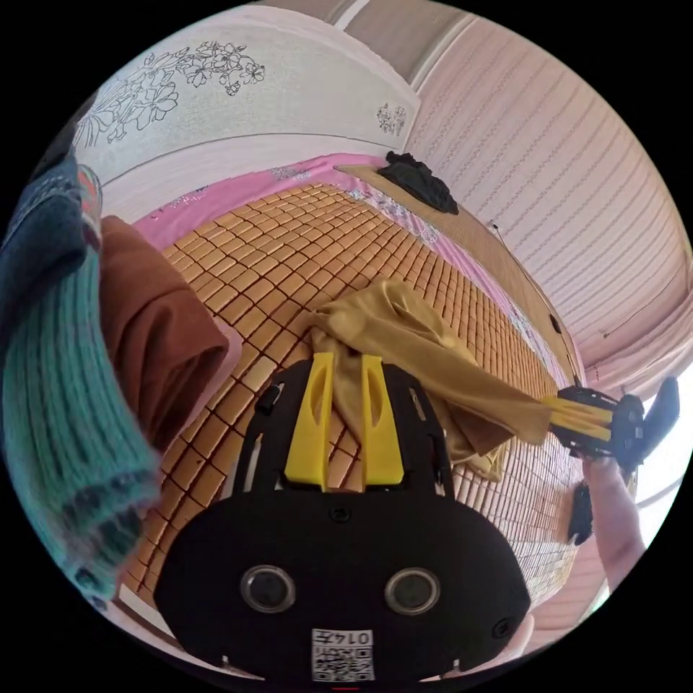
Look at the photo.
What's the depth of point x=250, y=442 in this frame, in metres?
0.068 metres
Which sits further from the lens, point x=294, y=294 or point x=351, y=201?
point x=351, y=201
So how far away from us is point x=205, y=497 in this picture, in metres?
0.144 metres
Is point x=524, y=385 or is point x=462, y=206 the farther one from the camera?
point x=462, y=206
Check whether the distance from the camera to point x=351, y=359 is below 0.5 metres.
yes
